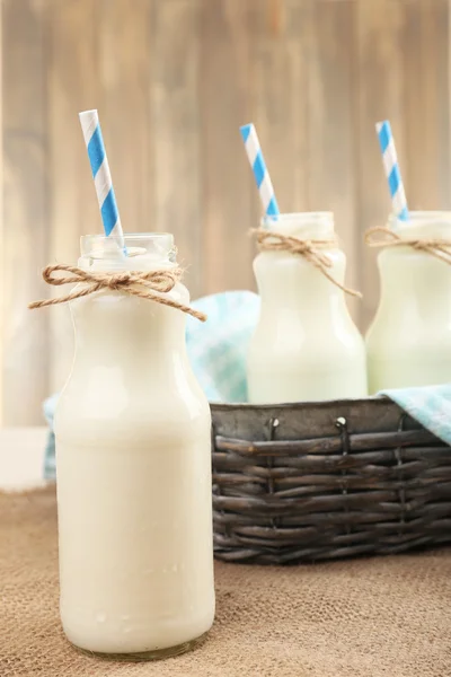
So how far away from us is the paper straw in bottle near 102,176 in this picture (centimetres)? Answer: ~49.4 cm.
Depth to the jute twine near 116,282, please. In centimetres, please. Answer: ~47.9 cm.
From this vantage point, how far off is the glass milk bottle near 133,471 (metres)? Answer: ~0.476 m.
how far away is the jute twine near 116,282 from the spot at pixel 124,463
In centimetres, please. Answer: ~5.9 cm.
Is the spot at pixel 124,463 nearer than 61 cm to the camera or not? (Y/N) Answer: Y.
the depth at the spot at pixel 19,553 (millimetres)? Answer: ~608 mm.
